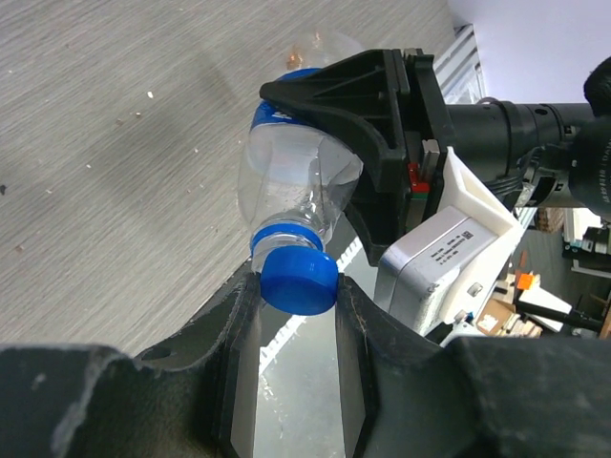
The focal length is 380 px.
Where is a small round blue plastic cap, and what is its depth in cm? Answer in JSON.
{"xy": [300, 276], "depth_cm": 12.8}
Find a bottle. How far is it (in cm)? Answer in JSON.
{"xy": [300, 174], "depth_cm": 17.7}
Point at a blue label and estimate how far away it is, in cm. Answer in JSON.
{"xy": [265, 114], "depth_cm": 22.0}
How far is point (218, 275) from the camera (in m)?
0.397
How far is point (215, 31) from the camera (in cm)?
35.1
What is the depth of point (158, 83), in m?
0.325
